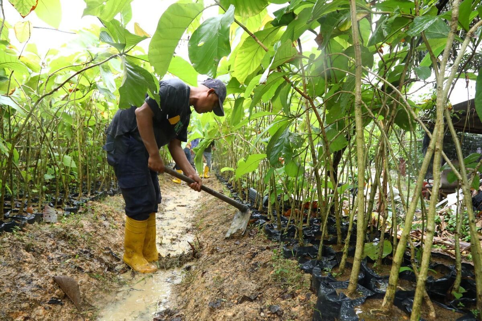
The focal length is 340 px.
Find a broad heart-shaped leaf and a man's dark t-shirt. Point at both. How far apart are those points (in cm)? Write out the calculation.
Broad heart-shaped leaf: pixel (210, 43), depth ≈ 104.4 cm
Man's dark t-shirt: pixel (163, 114), depth ≈ 210.9 cm
Offset in the image plane ≈ 40.1 cm
Depth offset = 210.9 − 104.4 = 106.5 cm
Total distance = √(offset in the image plane² + depth offset²) = √(40.1² + 106.5²) = 113.8 cm
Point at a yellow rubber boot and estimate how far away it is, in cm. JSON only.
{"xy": [135, 246], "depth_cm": 228.1}
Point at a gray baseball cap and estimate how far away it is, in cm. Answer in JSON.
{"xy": [218, 92], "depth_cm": 210.7}
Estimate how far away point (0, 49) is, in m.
1.686
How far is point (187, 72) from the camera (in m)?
1.577
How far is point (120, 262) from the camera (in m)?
2.328
